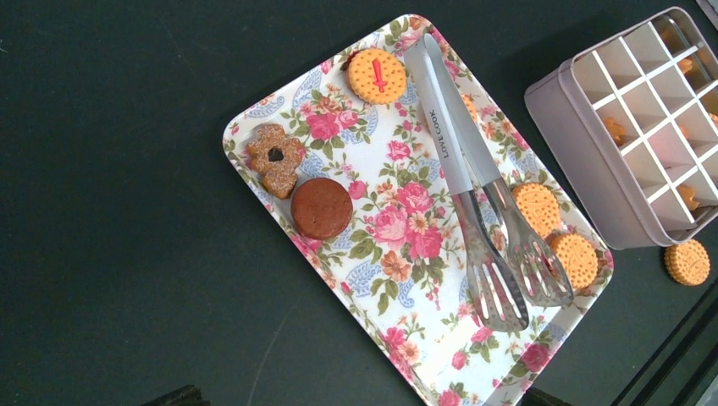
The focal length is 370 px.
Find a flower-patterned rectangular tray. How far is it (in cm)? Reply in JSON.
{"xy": [389, 266], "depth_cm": 28.4}
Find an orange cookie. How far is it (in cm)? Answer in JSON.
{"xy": [375, 71], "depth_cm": 29.6}
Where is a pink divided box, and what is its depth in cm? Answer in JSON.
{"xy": [621, 82], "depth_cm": 34.7}
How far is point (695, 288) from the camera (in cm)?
37.0
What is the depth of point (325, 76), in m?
0.294
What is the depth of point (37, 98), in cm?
24.3
